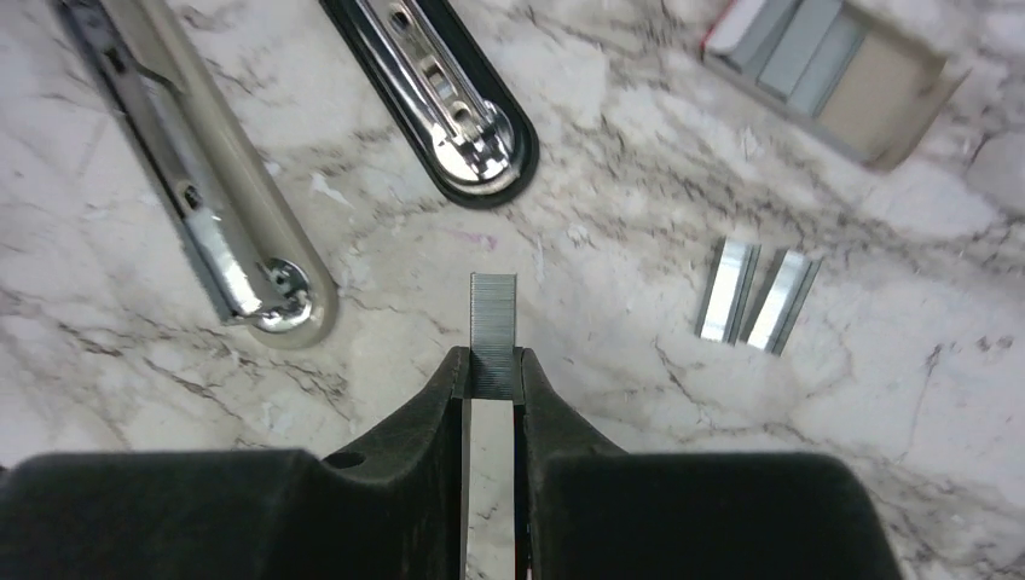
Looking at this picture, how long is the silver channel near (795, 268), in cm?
3.6 cm
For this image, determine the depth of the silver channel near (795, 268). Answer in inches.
7.3 in
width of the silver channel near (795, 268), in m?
0.015 m
